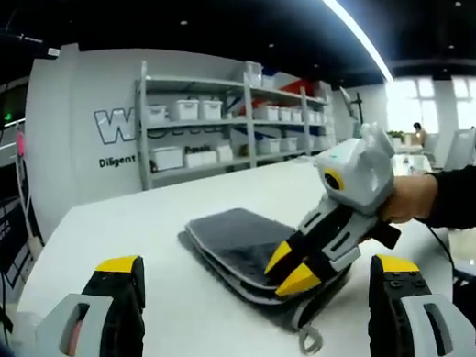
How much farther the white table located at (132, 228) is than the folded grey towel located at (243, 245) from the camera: 15 centimeters.
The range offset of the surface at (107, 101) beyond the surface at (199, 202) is 137 centimeters.
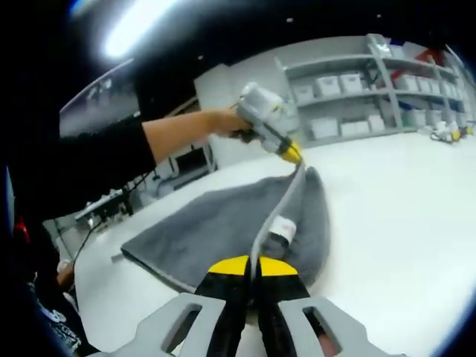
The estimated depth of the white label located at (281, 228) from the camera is 15 centimeters.
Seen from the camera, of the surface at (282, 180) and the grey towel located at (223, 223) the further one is the surface at (282, 180).
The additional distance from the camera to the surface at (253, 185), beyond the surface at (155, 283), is 26 centimeters.
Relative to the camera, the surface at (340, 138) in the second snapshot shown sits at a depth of 197 centimeters.
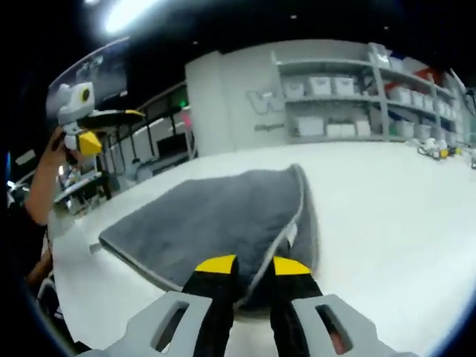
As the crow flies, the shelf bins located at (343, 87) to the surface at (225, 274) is 258 centimeters.
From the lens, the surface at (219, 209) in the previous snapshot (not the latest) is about 32 centimeters away.
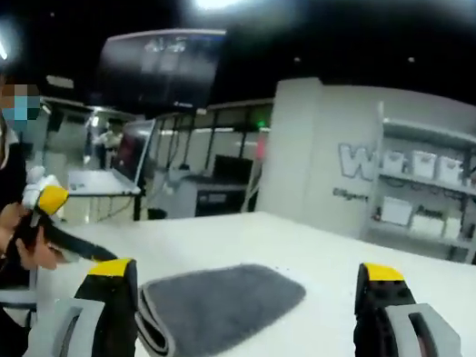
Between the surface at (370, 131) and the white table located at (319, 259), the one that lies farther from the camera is the surface at (370, 131).
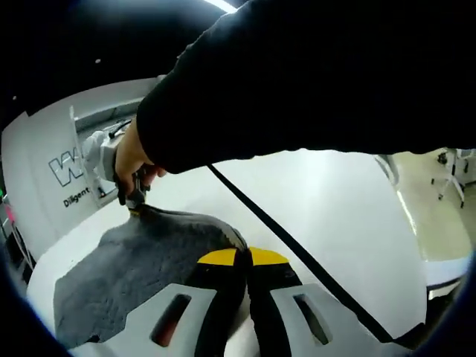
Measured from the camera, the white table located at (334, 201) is 19 centimeters away.
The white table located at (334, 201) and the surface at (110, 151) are 32 centimeters apart.
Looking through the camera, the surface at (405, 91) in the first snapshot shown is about 351 centimeters away.
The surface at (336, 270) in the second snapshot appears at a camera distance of 11 centimeters.
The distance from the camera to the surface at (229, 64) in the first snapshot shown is 328 centimeters.
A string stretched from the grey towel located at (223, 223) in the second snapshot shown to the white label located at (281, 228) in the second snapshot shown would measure 13 centimeters.
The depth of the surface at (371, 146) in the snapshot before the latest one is 220 centimeters.
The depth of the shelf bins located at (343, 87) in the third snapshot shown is 166 centimeters.
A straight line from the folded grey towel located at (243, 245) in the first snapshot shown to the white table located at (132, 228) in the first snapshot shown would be 35 centimeters long.
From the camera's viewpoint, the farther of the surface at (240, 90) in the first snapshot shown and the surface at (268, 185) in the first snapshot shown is the surface at (240, 90) in the first snapshot shown.
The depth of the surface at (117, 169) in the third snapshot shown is 440 centimeters.
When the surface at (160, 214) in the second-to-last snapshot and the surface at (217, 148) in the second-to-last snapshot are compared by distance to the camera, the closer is the surface at (160, 214) in the second-to-last snapshot.
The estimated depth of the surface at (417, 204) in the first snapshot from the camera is 16 centimeters.
